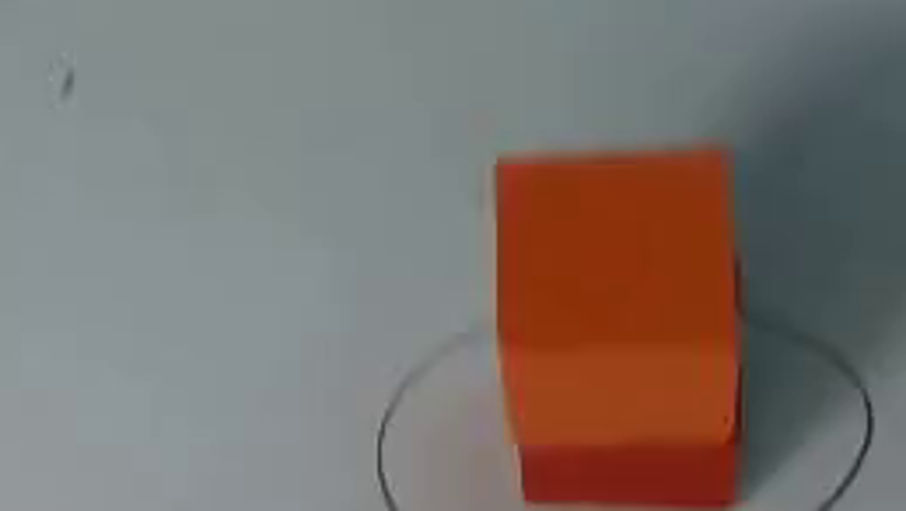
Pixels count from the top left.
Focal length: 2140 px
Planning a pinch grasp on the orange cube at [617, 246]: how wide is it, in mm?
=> Best guess: 49 millimetres.
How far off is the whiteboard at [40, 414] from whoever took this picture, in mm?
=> Roughly 559 millimetres.
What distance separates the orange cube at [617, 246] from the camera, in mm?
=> Approximately 443 millimetres.
